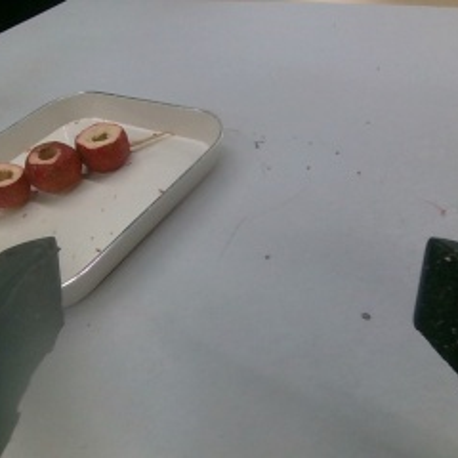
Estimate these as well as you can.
the red fruit located at (104,144)_width ... 27 mm
3D distance between the red fruit located at (104,144) and the thin wooden skewer located at (136,145) ... 31 mm
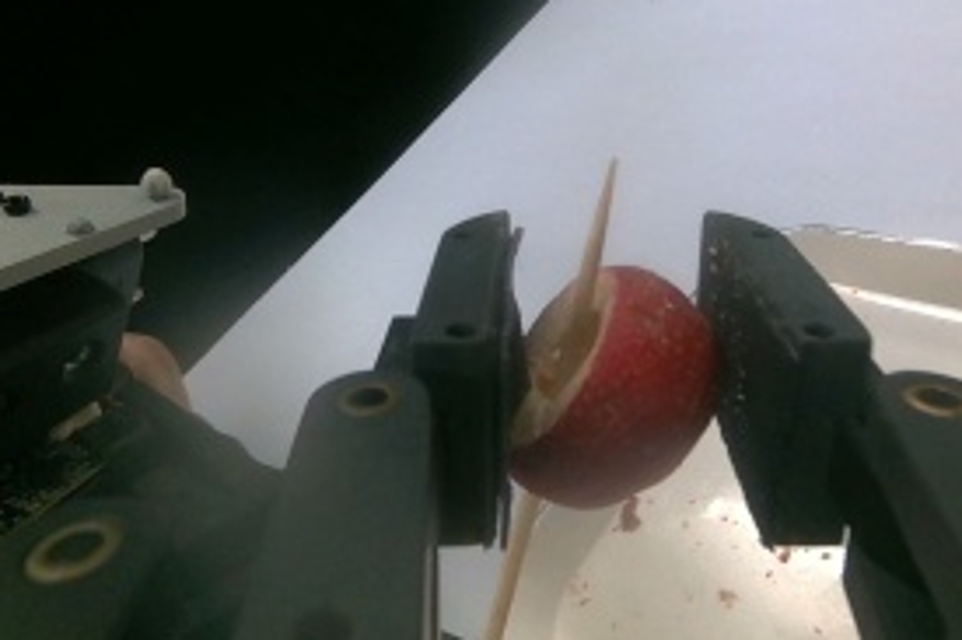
the fruit located at (624,361)_width ... 23 mm
